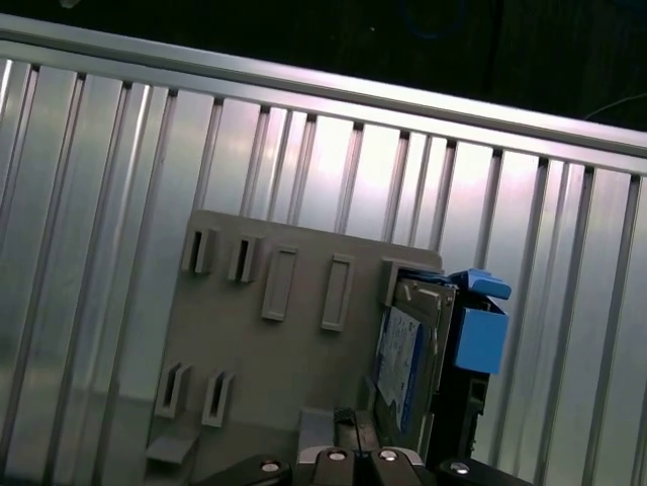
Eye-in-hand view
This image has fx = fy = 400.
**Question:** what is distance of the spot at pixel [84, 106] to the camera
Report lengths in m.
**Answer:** about 0.326 meters

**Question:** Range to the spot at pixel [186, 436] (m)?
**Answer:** about 0.309 meters

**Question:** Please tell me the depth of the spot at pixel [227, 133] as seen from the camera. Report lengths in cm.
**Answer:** about 32.9 centimeters

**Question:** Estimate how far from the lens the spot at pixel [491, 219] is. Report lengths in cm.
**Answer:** about 33.1 centimeters

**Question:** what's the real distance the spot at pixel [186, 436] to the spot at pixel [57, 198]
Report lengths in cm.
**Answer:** about 21.8 centimeters

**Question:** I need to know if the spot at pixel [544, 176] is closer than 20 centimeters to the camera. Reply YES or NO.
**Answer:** NO

